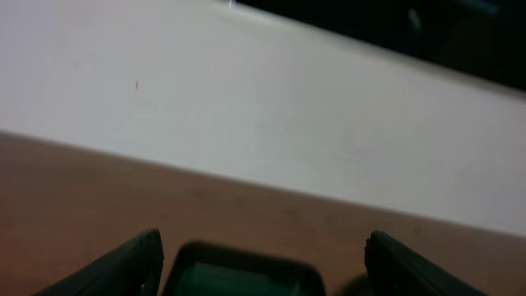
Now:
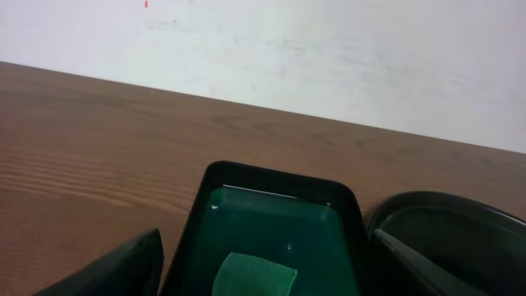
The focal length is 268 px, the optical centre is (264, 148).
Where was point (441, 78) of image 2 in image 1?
[398, 159]
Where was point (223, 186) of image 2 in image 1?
[196, 264]
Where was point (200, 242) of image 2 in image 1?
out of view
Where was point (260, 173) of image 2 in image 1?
[231, 254]
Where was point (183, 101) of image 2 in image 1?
[160, 173]
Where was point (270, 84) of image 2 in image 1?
[245, 159]
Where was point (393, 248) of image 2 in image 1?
on the gripper
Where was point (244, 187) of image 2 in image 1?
[215, 268]
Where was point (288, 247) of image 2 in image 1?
out of view
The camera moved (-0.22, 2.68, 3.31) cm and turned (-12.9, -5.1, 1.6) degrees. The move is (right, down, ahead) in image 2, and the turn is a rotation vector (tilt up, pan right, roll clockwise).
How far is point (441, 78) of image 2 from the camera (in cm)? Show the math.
Match in image 1: (398, 159)
Lens distortion: small
Corrected for the turn = (398, 159) rotated by (12.9, 5.1, -1.6) degrees = (432, 93)
Shift in y = 93 − 78 = 15 px
Pixels from centre = 93 − 148 = -55 px
Depth = (focal length × move down − pixels from centre × move ahead) ÷ shift = (268 × 2.68 − (-55) × 3.31) ÷ 15 = (718.24 − (-182.05)) ÷ 15 = 900.29 ÷ 15 = 60.0 cm
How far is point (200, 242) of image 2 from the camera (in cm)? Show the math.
Match in image 1: out of view, so can't triangulate
Depth by eye ≈ 28.0 cm
